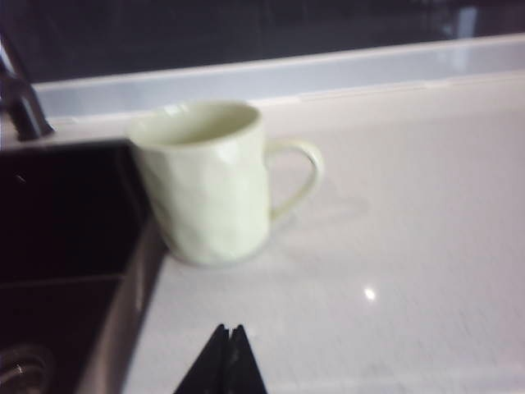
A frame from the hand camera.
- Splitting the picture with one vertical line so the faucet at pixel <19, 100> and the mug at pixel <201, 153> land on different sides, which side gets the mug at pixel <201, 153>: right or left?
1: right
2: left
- 1
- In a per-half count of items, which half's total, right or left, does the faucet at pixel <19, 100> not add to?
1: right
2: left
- 1
